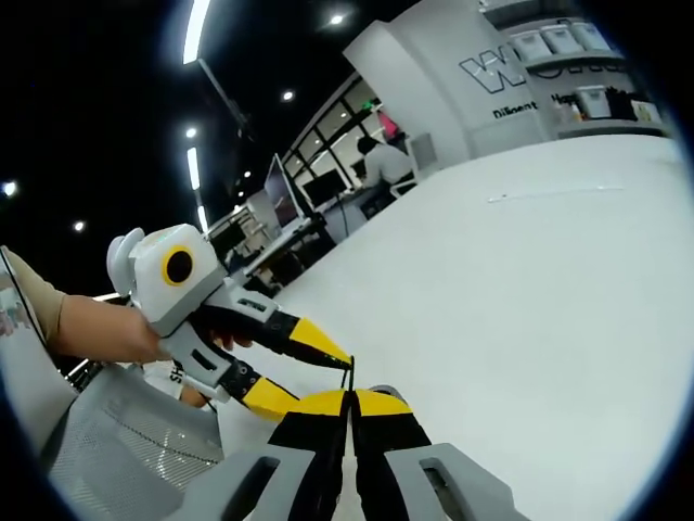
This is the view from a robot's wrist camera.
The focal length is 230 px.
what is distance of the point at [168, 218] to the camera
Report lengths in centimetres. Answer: 301.2 centimetres
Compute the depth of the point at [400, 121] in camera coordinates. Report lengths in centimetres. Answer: 196.0 centimetres
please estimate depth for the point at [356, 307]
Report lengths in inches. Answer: 12.5 inches
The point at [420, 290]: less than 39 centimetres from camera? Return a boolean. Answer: true
